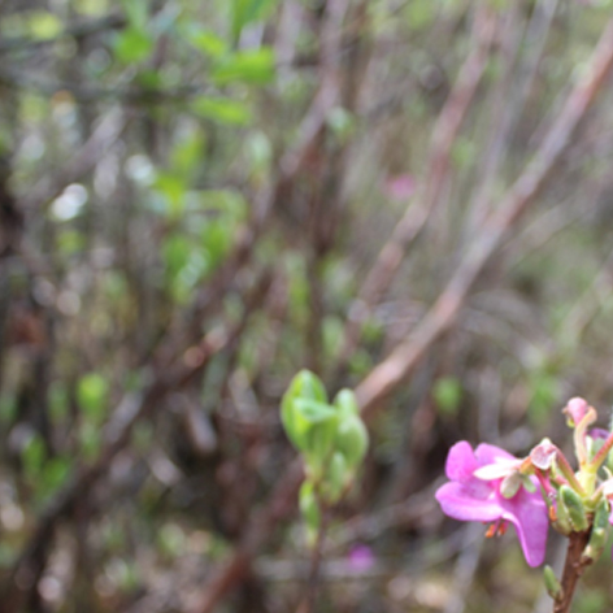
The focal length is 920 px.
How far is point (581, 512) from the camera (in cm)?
15.3
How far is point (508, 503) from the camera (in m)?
0.177
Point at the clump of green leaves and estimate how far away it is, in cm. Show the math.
Location: (324, 440)
Opposite edges: (313, 534), (314, 374)
Apparent size = sqrt((314 - 313)**2 + (534 - 374)**2) = 160 px
Actual size ~ 4.0 cm
Depth = focal length * actual size / apparent size = 920 * 4.0 / 160 = 23.0 cm
